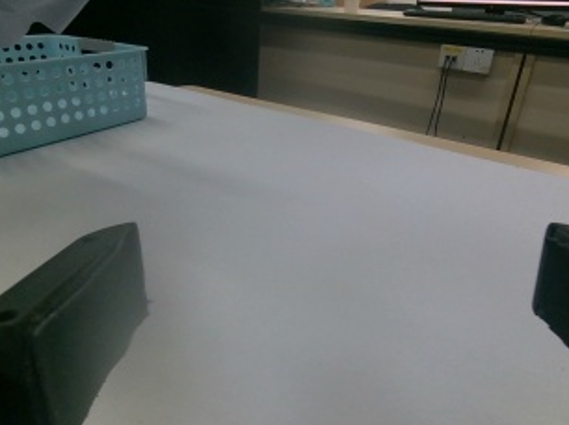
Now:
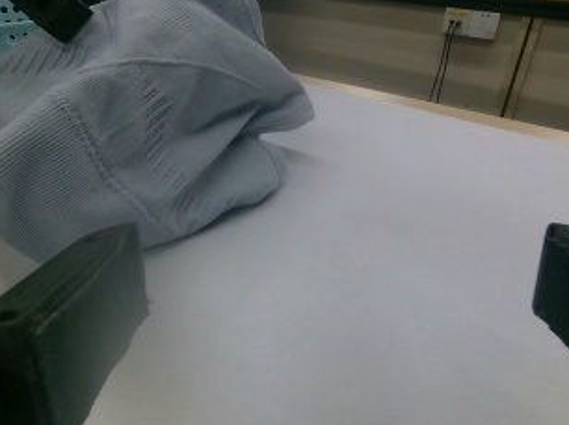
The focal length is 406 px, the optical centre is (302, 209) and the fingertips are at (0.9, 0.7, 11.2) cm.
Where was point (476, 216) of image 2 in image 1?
[472, 245]
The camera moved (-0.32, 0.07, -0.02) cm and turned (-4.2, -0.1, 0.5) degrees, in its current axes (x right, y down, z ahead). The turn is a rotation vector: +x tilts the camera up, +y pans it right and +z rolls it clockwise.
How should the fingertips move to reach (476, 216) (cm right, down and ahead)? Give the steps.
Same point in image 1: (472, 245)
Lens distortion: small
Corrected for the turn = (472, 245) rotated by (4.2, 0.1, -0.5) degrees = (472, 214)
Parallax in x = 472 - 476 = -4 px, too small to triangulate
Depth by eye ~ 27.4 cm
Right of the camera ~ 11.9 cm
Down from the camera ~ 0.5 cm
Offset = (right, down, depth) - fingertips = (11.9, 0.5, 27.4) - (0.9, 0.7, 11.2) = (11.0, -0.2, 16.2) cm
If I closed now, would that point be between the fingertips? no
